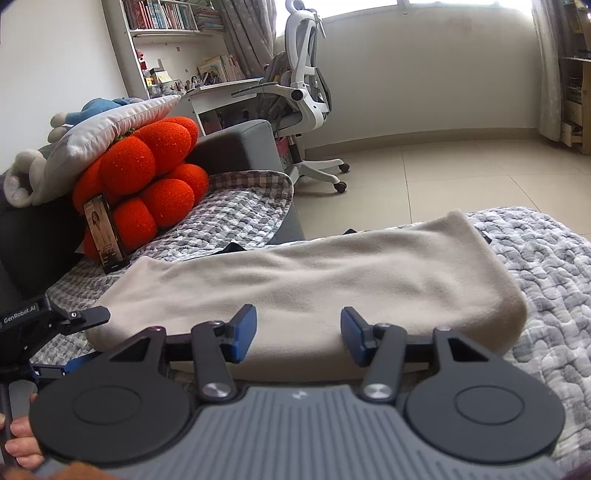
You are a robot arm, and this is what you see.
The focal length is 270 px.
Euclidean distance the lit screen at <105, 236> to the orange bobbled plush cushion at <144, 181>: 14.8 cm
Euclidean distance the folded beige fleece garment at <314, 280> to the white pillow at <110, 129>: 59.3 cm
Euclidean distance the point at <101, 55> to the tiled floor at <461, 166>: 211.2 cm
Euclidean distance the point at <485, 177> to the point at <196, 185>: 139.7 cm
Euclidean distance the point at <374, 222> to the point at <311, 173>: 58.6 cm
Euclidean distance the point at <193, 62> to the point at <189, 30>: 29.9 cm
